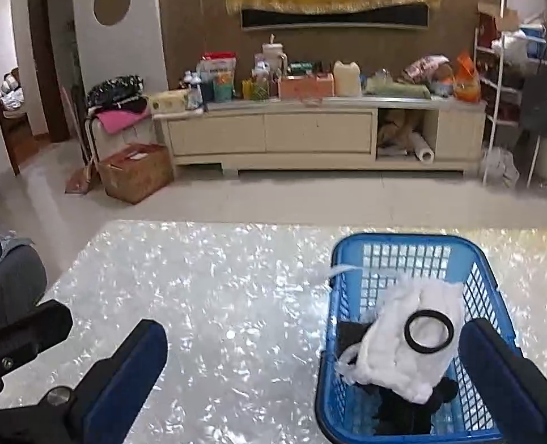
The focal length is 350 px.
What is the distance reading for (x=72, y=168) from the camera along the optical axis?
241.0cm

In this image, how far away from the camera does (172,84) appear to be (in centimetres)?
205.1

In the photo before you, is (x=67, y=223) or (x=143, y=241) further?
(x=67, y=223)

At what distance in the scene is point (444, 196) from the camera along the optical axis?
1.533 m

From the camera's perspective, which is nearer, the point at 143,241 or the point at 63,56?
the point at 143,241

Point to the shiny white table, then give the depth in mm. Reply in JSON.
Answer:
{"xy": [228, 288], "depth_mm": 552}

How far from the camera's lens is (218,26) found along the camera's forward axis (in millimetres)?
1798

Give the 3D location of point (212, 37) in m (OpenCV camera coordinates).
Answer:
(-0.387, -1.088, 1.841)

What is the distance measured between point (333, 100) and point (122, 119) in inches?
47.26

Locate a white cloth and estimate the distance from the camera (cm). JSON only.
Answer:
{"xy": [392, 350], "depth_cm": 28.5}

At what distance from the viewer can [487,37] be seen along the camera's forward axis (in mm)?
1400

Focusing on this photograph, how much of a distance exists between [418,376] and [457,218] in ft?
4.341

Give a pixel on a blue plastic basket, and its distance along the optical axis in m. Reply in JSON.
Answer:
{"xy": [480, 265], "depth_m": 0.345}

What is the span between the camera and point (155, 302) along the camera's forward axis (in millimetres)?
536

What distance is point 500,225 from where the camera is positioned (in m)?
1.309

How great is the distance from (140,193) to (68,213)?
0.519 m

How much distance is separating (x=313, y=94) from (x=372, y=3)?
63.3cm

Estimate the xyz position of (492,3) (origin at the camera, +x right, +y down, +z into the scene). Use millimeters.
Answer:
(1185, -1247, 1367)

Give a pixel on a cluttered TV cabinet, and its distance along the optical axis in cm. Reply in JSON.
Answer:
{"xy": [313, 129], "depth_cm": 169.0}

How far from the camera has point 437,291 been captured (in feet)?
1.086

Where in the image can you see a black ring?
(429, 332)

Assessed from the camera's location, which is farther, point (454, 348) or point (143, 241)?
point (143, 241)
